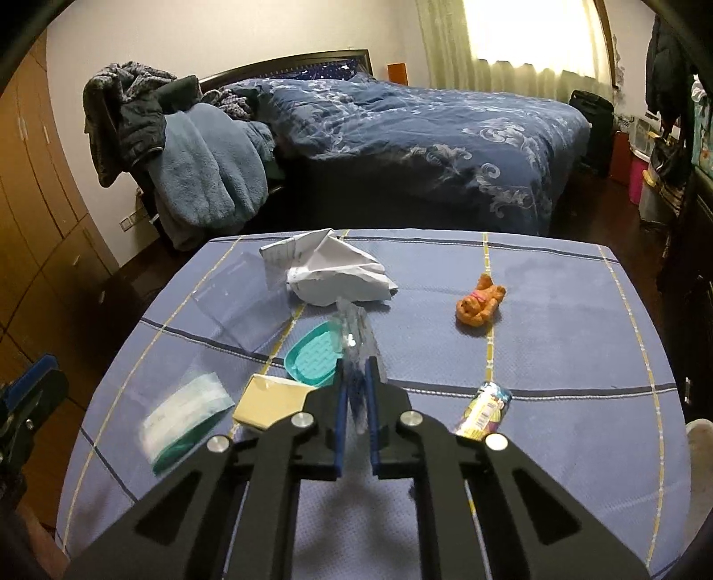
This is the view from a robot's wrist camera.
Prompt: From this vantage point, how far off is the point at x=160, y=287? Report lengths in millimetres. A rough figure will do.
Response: 1270 mm

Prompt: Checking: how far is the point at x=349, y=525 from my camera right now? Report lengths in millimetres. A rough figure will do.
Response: 110 mm

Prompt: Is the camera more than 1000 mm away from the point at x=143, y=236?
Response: yes

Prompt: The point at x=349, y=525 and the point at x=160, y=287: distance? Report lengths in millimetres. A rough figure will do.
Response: 1626 mm

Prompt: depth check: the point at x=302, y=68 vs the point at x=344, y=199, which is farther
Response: the point at x=302, y=68

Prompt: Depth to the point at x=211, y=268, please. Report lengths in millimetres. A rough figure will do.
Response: 320 mm

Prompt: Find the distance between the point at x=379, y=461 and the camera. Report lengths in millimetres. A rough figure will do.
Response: 65 mm

